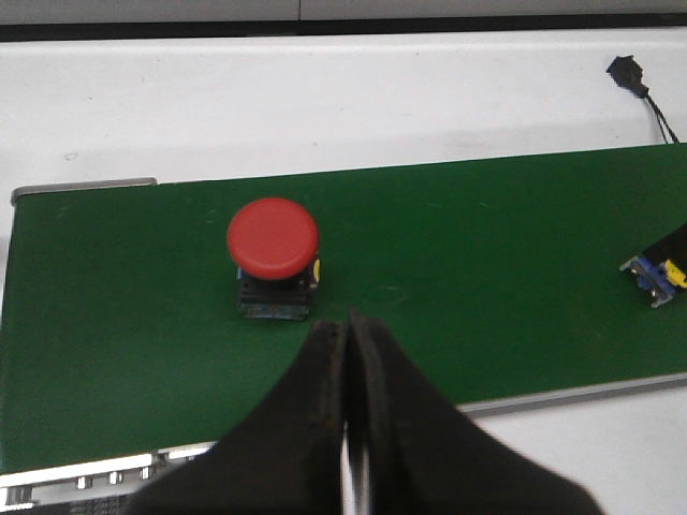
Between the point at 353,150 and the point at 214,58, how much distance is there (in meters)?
0.147

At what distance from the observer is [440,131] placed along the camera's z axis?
1.440 ft

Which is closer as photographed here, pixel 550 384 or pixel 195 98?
pixel 550 384

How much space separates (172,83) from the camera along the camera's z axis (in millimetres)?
433

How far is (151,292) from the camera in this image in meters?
0.285

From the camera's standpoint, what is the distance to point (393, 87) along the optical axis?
456mm

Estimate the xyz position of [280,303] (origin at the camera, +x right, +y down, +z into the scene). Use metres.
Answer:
(-0.032, 0.035, 0.268)

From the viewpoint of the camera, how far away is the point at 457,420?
2.99 inches

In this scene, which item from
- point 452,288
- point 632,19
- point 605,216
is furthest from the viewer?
point 632,19

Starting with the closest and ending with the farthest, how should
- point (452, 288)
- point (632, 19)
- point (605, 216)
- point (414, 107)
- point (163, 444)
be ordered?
1. point (163, 444)
2. point (452, 288)
3. point (605, 216)
4. point (414, 107)
5. point (632, 19)

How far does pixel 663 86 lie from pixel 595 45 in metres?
0.072

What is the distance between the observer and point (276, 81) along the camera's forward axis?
1.466ft

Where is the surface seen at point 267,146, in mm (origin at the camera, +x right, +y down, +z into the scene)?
(-60, -69, 415)

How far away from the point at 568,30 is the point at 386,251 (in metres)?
0.341

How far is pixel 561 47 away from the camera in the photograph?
0.495 meters

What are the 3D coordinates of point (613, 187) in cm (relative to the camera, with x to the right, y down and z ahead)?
(17.5, -3.0, 34.6)

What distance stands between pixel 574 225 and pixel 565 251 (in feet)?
0.067

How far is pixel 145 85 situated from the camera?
43.0 cm

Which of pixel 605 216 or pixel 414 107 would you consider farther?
pixel 414 107

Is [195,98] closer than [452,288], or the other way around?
[452,288]

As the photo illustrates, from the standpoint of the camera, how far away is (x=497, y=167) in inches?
13.50

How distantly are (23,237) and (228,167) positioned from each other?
0.497ft

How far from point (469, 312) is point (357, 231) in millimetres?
79
